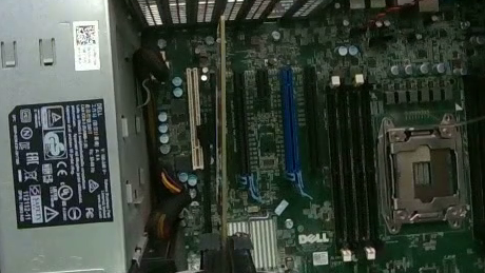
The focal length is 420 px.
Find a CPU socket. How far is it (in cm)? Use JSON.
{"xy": [422, 170], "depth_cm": 36.2}
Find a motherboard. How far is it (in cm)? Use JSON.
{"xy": [367, 173], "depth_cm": 36.2}
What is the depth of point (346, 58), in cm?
36.5
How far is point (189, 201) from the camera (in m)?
0.311
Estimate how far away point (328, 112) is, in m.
0.362
